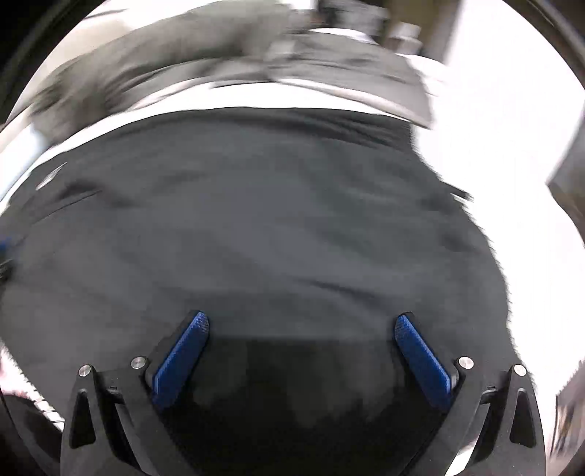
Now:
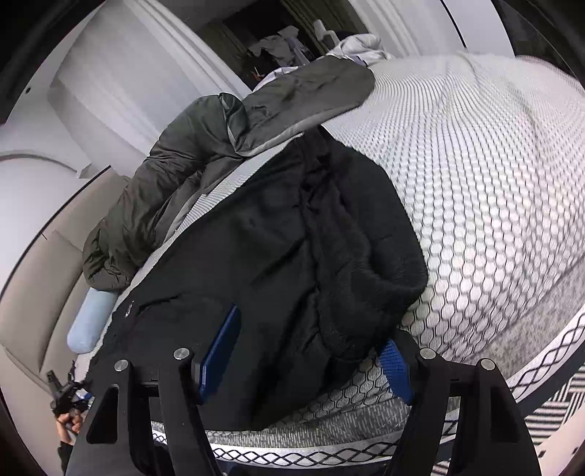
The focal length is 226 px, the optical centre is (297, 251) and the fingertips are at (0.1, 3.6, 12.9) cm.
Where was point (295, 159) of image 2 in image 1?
[391, 138]
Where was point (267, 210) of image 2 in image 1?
[354, 175]
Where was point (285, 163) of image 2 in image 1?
[373, 130]
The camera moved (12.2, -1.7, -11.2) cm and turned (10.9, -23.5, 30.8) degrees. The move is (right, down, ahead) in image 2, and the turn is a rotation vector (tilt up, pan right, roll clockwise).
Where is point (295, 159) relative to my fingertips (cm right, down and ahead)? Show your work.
In image 1: (391, 138)
Lens distortion: significant, but it mostly cancels in the depth
Without the rotation = (391, 138) rotated by (-10.9, 23.5, -30.8) degrees = (427, 108)
Parallax in x = 427 − 295 = 132 px
Pixels from centre = 427 − 297 = 130 px
Depth = (focal length × move right − pixels from centre × move ahead) / parallax = (226 × 12.2 − 130 × (-11.2)) / 132 = (2757.2 − (-1456)) / 132 = 4213.2 / 132 = 31.9 cm
Right of the camera ≈ -0.3 cm
Down from the camera ≈ -13.8 cm
Offset = (right, down, depth) − fingertips = (-0.3, -13.8, 31.9) − (0.1, 3.6, 12.9) = (-0.4, -17.4, 19.0) cm
Between the fingers? no
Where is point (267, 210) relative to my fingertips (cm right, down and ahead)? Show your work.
In image 1: (354, 175)
Lens distortion: small
Without the rotation = (354, 175) rotated by (-10.9, 23.5, -30.8) degrees = (413, 165)
Parallax in x = 413 − 267 = 146 px
Pixels from centre = 413 − 297 = 116 px
Depth = (focal length × move right − pixels from centre × move ahead) / parallax = (226 × 12.2 − 116 × (-11.2)) / 146 = (2757.2 − (-1299.2)) / 146 = 4056.4 / 146 = 27.8 cm
Right of the camera = (x − centre x) × depth / focal length = (267 − 297) × 27.8 / 226 = -3.7 cm
Down from the camera = (y − centre y) × depth / focal length = (210 − 251) × 27.8 / 226 = -5.0 cm
Offset = (right, down, depth) − fingertips = (-3.7, -5.0, 27.8) − (0.1, 3.6, 12.9) = (-3.8, -8.6, 14.9) cm
Between the fingers? no
